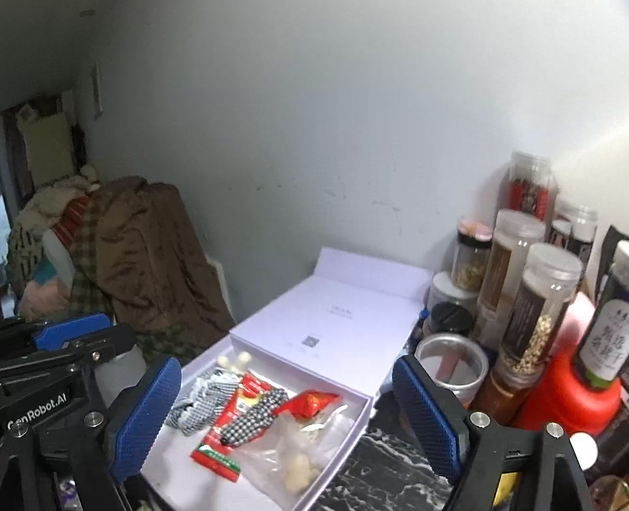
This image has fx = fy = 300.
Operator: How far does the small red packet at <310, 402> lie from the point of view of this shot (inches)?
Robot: About 11.3 inches.
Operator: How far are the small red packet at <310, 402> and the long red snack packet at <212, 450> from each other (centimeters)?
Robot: ~12.2 centimeters
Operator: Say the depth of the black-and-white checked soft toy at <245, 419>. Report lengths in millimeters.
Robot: Around 278 millimeters.
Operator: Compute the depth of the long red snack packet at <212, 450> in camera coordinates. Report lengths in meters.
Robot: 0.256 meters or so.
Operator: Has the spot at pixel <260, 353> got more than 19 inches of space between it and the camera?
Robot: no
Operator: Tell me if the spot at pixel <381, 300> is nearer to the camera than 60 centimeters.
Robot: yes
